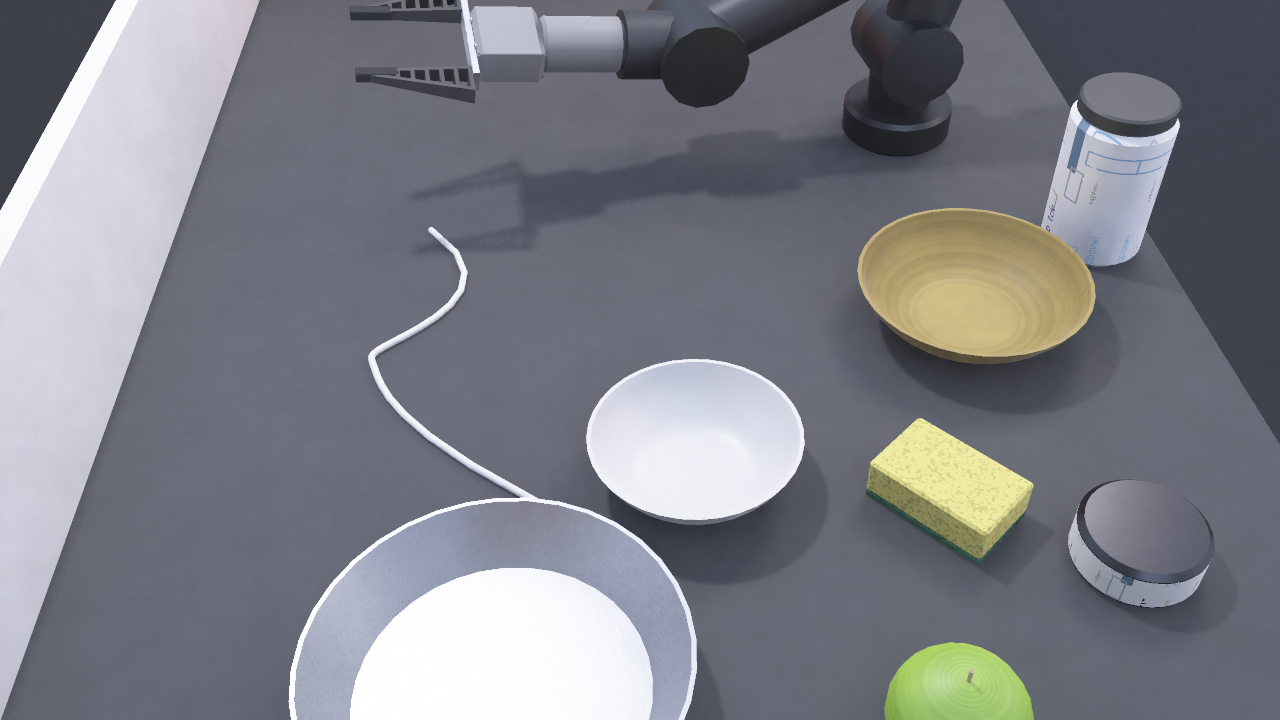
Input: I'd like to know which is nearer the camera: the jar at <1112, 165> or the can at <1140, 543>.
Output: The closer one is the can.
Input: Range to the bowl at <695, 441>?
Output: 86.9 cm or so.
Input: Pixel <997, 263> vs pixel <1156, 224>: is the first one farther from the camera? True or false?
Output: False
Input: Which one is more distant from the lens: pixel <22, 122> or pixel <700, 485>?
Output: Pixel <22, 122> is farther.
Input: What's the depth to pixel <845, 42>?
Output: That's 129.6 cm.
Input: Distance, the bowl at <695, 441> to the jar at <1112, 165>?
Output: That's roughly 40.1 cm.
